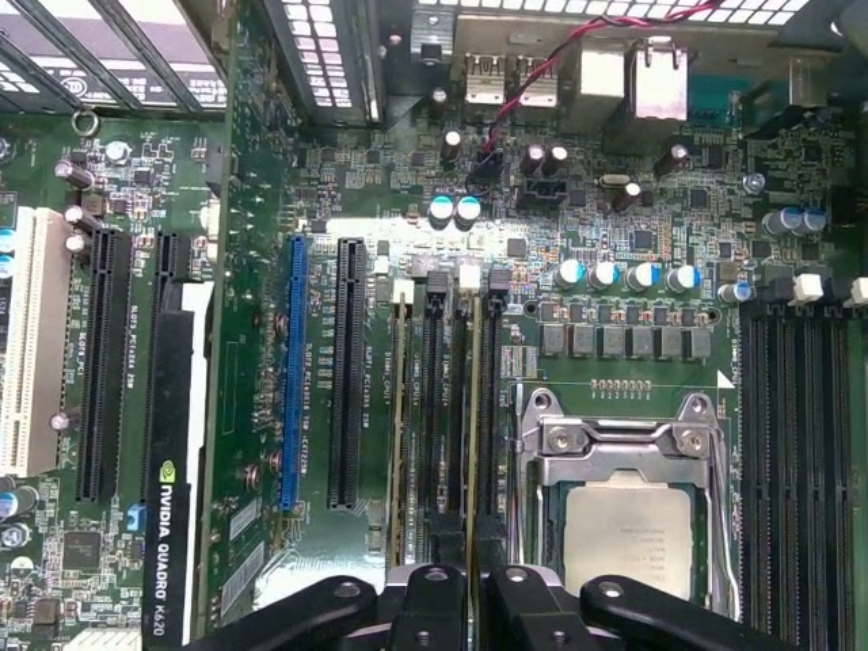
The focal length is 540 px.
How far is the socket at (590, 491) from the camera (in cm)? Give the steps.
Real size ≈ 7.2 cm
Edge pixels: (518, 490), (724, 495)
Size in pixels = √((724 - 518)² + (495 - 490)²) = 206 px
Depth = focal length × real size / size in pixels = 540 × 7.2 / 206 = 18.9 cm
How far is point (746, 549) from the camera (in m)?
0.185
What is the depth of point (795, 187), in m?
0.197
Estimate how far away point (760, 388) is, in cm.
18.7
